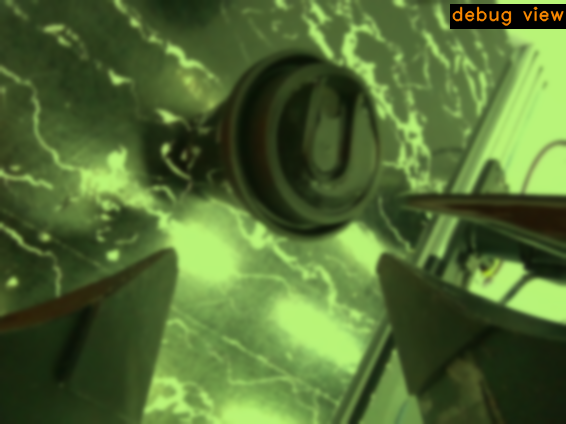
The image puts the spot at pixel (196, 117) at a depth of 22.7 centimetres.
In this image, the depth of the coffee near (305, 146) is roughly 14.6 centimetres.
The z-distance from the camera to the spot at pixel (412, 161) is 36.7 centimetres.
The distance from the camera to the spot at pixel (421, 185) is 38.1 centimetres.
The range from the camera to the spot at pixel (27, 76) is 17.4 centimetres.
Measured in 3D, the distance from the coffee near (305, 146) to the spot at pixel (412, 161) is 25.7 centimetres.
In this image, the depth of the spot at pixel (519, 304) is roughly 56.9 centimetres.
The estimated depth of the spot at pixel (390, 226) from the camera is 35.5 centimetres.
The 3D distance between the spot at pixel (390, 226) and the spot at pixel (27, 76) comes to 31.2 centimetres.
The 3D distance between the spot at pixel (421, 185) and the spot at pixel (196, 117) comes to 26.2 centimetres.
